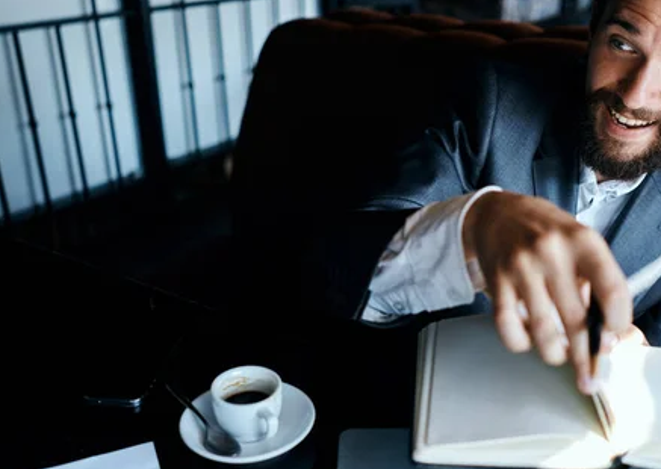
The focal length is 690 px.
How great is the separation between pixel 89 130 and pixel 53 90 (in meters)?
0.25

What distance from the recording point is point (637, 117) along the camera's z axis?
3.80 feet

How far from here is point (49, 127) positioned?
310cm

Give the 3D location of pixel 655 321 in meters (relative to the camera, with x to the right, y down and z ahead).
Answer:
(0.63, 0.17, 1.32)

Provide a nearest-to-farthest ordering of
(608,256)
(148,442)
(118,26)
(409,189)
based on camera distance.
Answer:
(608,256)
(148,442)
(409,189)
(118,26)

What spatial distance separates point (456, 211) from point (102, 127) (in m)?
2.80

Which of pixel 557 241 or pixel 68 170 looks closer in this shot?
pixel 557 241

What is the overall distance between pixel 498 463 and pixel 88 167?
2.97 metres

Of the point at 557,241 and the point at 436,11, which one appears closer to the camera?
the point at 557,241

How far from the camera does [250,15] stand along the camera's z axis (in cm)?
388

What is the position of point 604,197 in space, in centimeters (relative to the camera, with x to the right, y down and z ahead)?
(52, -7, 129)

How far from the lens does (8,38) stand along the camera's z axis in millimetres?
2890

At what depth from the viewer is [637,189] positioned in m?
1.24

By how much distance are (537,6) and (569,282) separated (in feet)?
23.5

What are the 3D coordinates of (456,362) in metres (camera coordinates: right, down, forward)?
(0.15, 0.15, 0.81)

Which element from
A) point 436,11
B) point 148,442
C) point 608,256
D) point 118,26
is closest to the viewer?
point 608,256

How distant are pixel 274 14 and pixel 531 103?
3.04m

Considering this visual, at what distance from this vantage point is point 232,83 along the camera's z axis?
3960mm

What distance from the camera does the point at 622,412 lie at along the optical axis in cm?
71

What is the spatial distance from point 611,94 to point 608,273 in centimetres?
67

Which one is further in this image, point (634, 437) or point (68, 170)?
point (68, 170)

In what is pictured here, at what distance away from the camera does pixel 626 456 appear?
645mm

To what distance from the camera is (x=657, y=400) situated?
2.40ft
